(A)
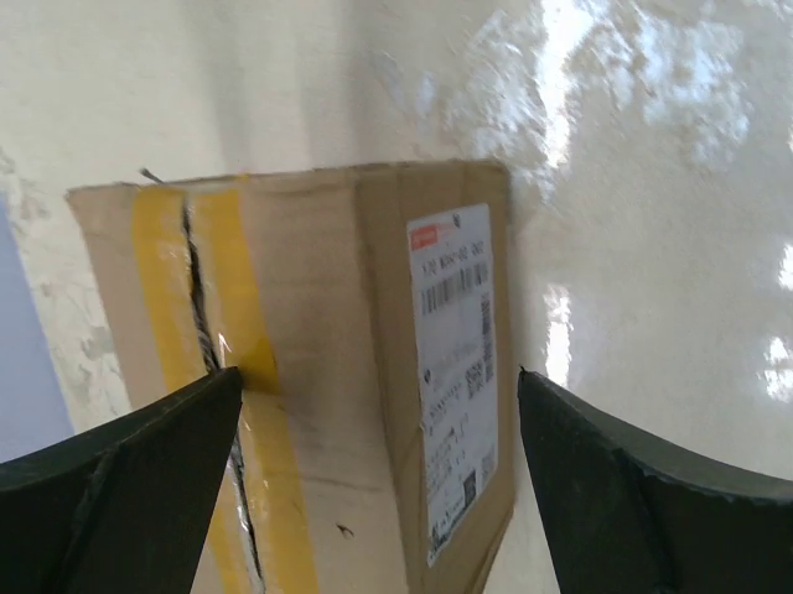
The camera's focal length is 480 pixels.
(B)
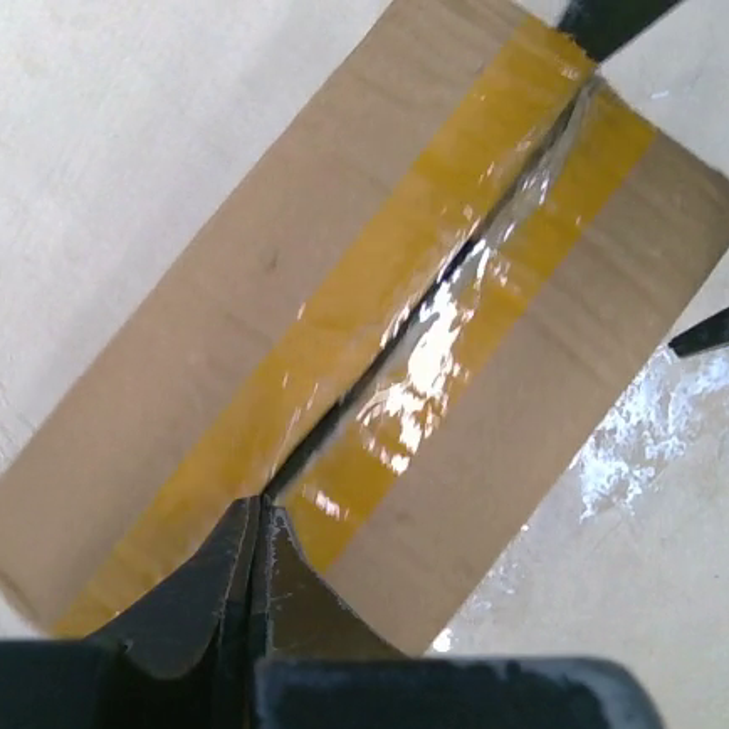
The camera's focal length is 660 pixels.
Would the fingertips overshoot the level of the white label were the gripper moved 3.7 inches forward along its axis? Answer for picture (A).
yes
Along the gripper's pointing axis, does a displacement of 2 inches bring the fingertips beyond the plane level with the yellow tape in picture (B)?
no
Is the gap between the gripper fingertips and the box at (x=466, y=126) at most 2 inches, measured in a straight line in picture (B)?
no
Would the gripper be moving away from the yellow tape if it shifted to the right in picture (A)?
yes
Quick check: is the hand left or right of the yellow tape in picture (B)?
left
